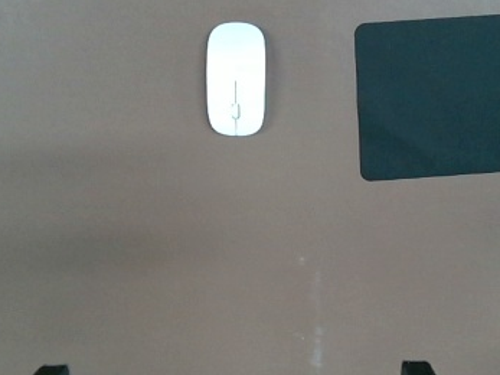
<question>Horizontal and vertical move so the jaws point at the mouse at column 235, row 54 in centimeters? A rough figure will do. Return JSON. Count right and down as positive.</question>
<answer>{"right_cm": -3, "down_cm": -13}</answer>
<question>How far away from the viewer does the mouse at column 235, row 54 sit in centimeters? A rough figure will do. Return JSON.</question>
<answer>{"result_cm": 56}</answer>
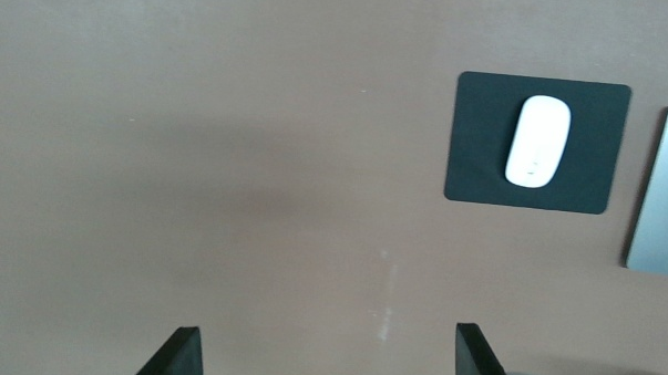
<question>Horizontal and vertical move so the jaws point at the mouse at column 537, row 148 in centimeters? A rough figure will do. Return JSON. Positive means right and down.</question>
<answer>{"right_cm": 23, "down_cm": -6}</answer>
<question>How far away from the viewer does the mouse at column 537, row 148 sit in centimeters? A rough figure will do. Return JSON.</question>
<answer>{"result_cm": 52}</answer>
